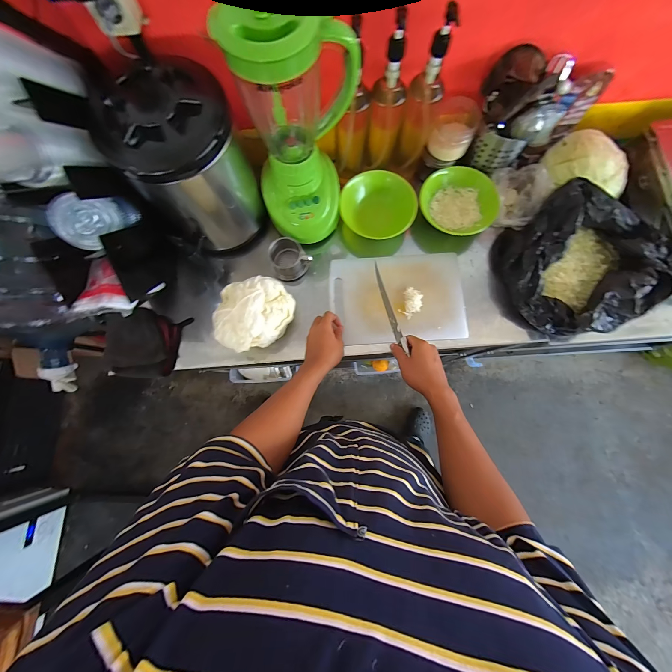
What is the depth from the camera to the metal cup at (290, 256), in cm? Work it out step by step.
Edge pixels: (271, 243), (303, 276)
Actual span parallel to the image plane: about 10.9 cm
Apparent span = sqrt((303 - 271)^2 + (276 - 243)^2) = 46 px
Focal length: about 280 px
Distance from the camera = focal length * actual span / apparent span = 280 * 10.9 / 46 = 66.3 cm
